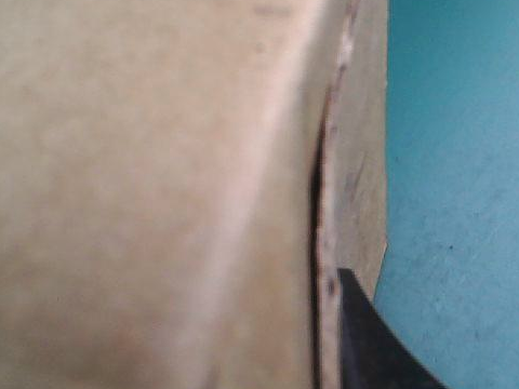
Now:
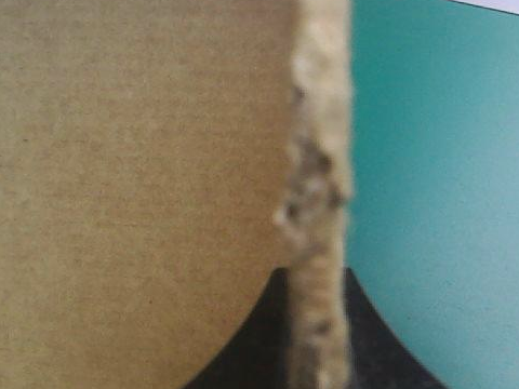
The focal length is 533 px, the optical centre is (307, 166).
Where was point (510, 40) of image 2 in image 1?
out of view
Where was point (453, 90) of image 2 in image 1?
out of view
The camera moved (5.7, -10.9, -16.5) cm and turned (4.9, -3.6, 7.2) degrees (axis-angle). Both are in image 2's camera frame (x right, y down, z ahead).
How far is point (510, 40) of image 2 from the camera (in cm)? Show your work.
Match in image 1: out of view, so can't triangulate
Depth by eye ≈ 49.7 cm
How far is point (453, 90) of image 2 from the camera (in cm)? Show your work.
Match in image 1: out of view, so can't triangulate
Depth by eye ≈ 48.9 cm
